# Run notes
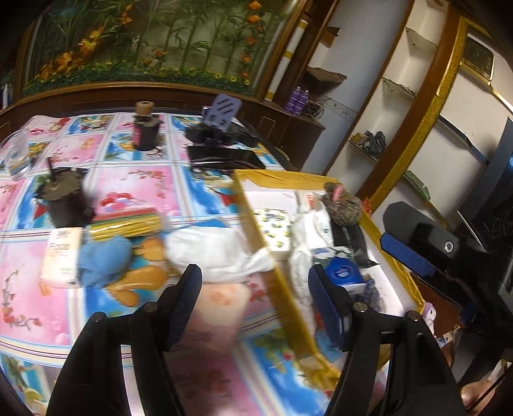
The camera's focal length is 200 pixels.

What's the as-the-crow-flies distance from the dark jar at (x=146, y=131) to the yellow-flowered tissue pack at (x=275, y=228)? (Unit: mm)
290 millimeters or so.

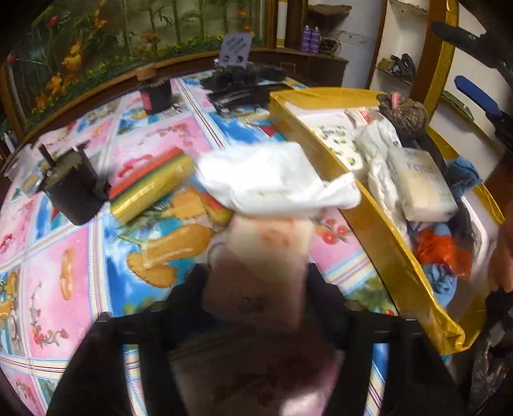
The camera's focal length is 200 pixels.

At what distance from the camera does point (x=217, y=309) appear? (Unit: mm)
About 94 millimeters.

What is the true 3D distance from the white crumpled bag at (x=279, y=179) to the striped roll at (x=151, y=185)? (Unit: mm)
About 97 millimeters, straight-line.

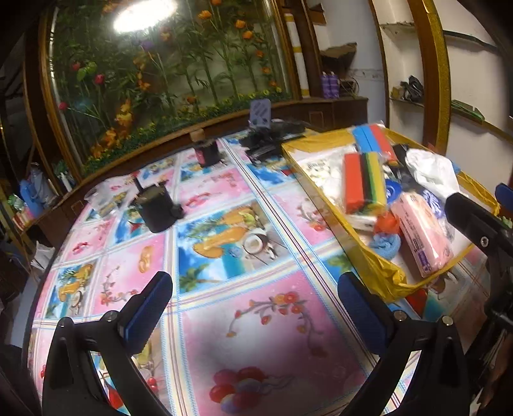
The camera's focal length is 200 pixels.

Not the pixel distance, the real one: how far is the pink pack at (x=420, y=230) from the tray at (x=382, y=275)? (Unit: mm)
roughly 54 millimeters

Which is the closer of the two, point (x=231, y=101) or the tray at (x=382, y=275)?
The tray at (x=382, y=275), it seems.

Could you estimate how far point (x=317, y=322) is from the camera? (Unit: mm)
Maybe 140 millimeters.

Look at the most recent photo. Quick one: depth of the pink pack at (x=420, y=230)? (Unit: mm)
I'd estimate 123 millimeters.

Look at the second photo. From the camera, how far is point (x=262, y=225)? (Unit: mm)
119 millimeters, roughly.

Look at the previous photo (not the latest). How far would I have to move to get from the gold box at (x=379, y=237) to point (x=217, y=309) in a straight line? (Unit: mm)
I'd say 112 millimeters.

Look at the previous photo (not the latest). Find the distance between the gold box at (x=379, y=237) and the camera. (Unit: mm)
About 116 millimeters from the camera.

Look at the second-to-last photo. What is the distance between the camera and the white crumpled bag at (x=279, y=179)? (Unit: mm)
118 millimeters from the camera.

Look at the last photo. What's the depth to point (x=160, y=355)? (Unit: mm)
Looks like 134 millimeters.

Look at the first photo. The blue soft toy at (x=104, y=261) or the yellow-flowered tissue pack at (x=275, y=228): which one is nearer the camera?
the blue soft toy

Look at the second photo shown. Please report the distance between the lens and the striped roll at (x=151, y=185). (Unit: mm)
Roughly 137 millimeters from the viewpoint.

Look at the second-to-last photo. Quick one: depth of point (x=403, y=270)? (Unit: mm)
About 95 millimeters.

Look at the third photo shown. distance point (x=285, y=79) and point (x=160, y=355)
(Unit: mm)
1659 millimeters

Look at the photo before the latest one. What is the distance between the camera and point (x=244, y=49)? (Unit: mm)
That's 261 millimeters.

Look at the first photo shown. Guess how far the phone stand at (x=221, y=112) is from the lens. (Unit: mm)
Roughly 372 millimeters from the viewpoint.

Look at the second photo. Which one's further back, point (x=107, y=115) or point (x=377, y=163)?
Point (x=107, y=115) is farther.

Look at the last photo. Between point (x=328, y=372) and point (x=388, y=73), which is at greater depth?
Point (x=388, y=73) is the farther one.

